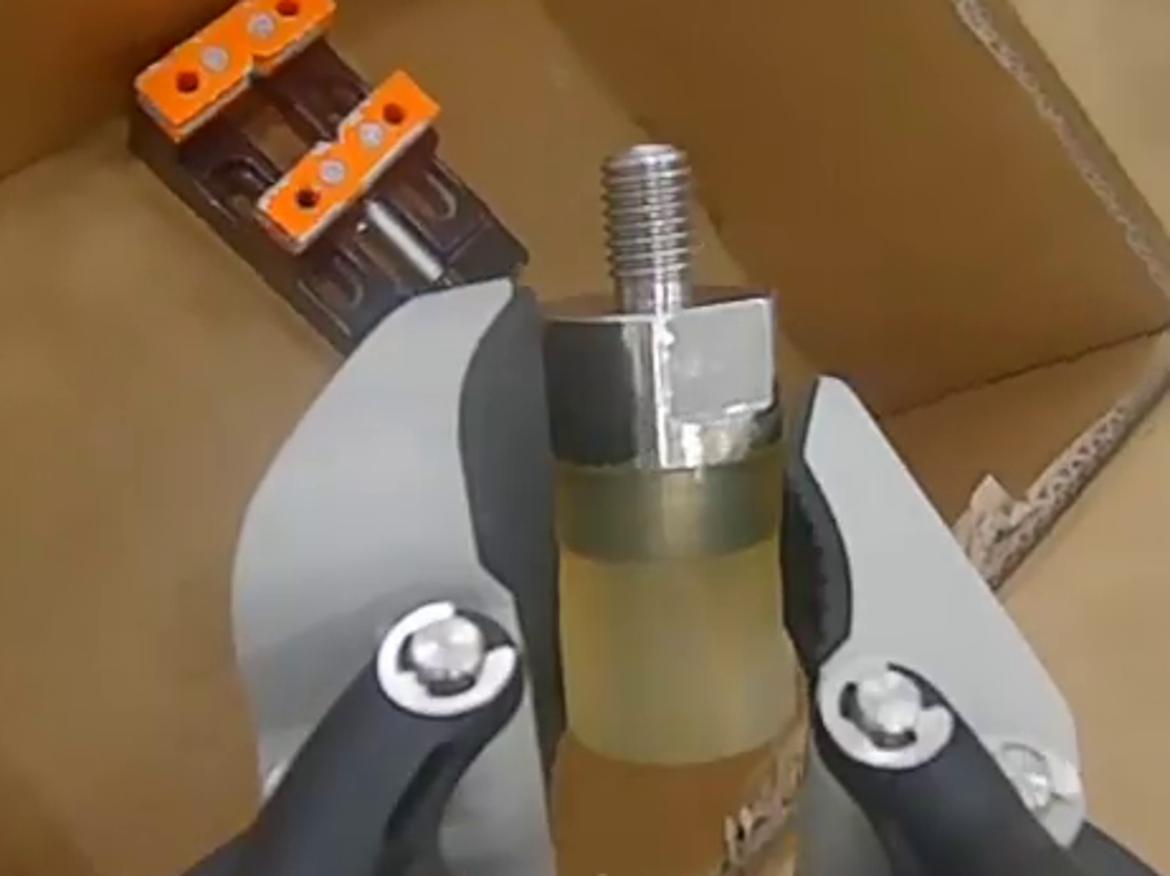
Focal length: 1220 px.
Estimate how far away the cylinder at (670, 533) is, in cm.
12.2
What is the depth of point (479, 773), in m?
0.087
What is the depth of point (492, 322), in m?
0.115
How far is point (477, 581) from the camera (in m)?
0.093
